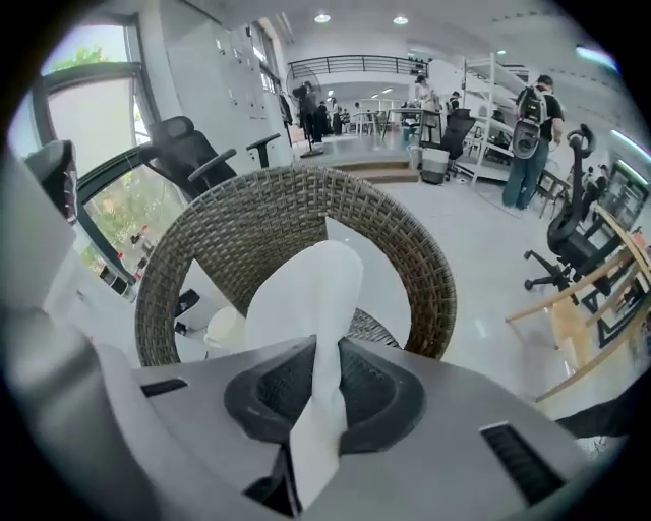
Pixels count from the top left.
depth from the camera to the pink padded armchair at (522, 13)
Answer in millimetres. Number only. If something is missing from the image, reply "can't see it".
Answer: can't see it
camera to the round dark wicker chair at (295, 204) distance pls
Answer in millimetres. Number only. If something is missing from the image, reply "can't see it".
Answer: 268
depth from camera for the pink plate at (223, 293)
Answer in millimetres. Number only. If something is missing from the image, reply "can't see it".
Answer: can't see it
